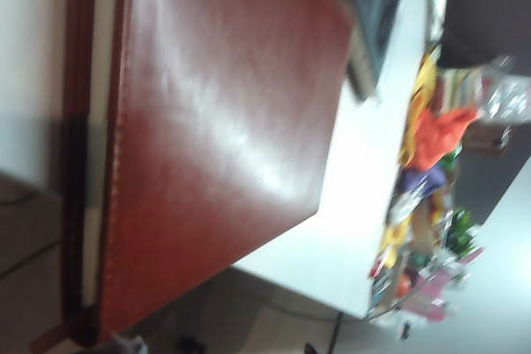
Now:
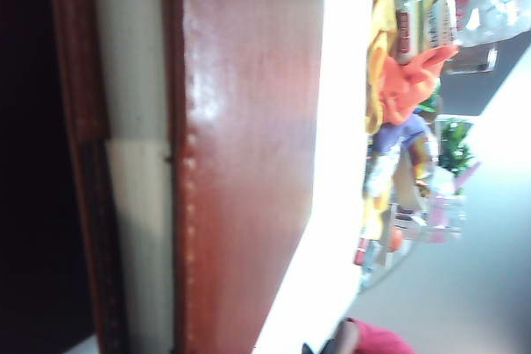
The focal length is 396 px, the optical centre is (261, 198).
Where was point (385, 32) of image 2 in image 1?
[426, 88]
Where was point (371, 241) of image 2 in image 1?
[384, 268]
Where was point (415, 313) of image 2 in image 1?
out of view
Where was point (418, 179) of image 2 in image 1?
[433, 225]
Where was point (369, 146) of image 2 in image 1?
[397, 180]
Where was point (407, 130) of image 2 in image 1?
[429, 179]
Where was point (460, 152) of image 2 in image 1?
[464, 239]
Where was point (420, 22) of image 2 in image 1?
[453, 89]
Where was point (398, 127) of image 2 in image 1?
[422, 173]
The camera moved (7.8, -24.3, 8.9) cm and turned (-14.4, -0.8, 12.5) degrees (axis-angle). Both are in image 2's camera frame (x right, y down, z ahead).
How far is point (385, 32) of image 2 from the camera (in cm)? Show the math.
Match in image 1: (426, 88)
Lens distortion: small
Corrected for the turn = (426, 88) rotated by (14.4, 0.8, -12.5) degrees = (410, -71)
Shift in y = -71 - 32 = -103 px
Pixels from centre = -71 - 198 = -269 px
Depth = (focal length * move down - pixels from centre * move ahead) / shift = (396 * (-24.3) - (-269) * 8.9) / (-103) = (-9622.8 - (-2394.1)) / (-103) = -7228.7 / (-103) = 70.2 cm
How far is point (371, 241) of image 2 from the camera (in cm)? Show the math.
Match in image 1: (384, 268)
Lens distortion: small
Corrected for the turn = (384, 268) rotated by (14.4, 0.8, -12.5) degrees = (391, 140)
Shift in y = 140 - 241 = -101 px
Pixels from centre = 140 - 198 = -58 px
Depth = (focal length * move down - pixels from centre * move ahead) / shift = (396 * (-24.3) - (-58) * 8.9) / (-101) = (-9622.8 - (-516.2)) / (-101) = -9106.6 / (-101) = 90.2 cm
